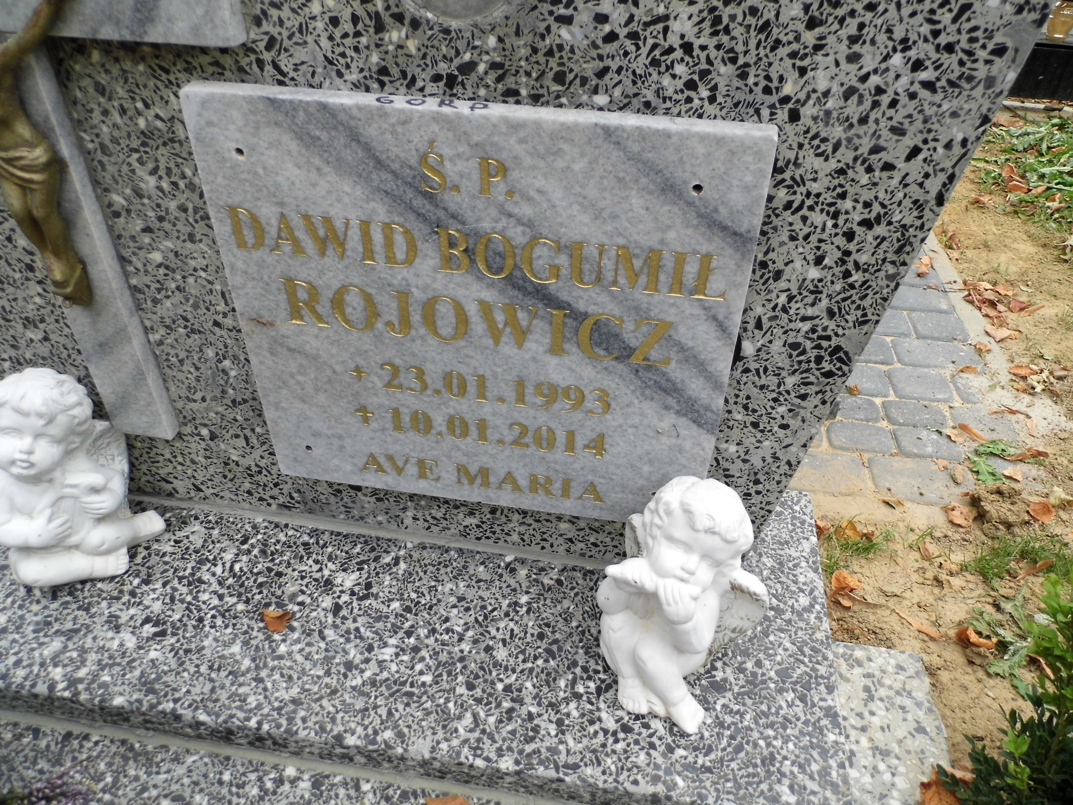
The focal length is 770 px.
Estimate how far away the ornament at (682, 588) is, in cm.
69.1
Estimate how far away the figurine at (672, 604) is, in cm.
69.1
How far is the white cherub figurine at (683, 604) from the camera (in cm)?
69.1
